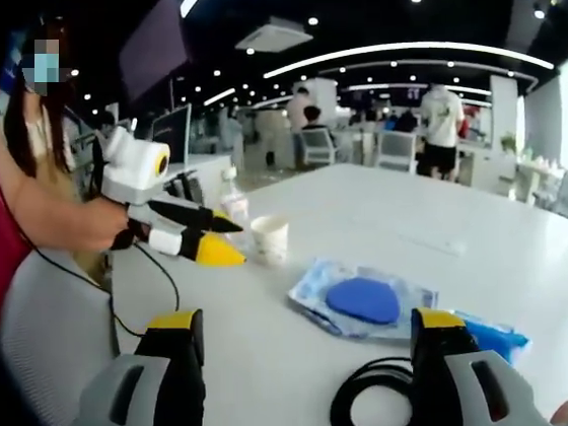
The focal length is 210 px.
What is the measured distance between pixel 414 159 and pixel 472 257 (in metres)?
2.17

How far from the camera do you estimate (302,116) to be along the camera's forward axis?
319.6cm

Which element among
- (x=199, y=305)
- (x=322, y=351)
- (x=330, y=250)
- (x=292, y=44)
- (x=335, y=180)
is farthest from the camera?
(x=292, y=44)

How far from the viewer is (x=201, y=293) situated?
0.34 metres

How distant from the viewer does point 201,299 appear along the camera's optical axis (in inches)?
12.92

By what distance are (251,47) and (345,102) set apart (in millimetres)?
1888

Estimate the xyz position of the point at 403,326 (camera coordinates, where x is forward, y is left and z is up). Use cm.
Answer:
(21.5, -14.8, -14.4)

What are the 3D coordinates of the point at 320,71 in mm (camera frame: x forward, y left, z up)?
(4896, -888, 3865)

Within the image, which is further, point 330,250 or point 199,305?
point 330,250

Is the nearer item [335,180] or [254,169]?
[335,180]

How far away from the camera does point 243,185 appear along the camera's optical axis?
3.98m

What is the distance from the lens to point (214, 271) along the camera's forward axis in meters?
0.40

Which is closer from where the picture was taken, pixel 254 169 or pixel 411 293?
pixel 411 293

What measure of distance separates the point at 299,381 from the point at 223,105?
5.75m

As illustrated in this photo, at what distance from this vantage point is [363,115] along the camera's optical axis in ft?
10.32

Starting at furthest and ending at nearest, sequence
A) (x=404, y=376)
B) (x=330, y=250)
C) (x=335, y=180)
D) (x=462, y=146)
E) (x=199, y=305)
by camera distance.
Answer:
(x=462, y=146)
(x=335, y=180)
(x=330, y=250)
(x=199, y=305)
(x=404, y=376)

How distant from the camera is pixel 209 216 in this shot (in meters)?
0.27

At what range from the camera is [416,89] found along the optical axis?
2245mm

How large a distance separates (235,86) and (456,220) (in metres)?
5.71

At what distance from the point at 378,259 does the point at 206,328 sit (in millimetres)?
325

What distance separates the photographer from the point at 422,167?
7.157ft

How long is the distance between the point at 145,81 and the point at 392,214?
1057 millimetres

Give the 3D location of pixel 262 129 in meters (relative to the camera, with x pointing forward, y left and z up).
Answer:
(5.068, 0.568, 2.077)
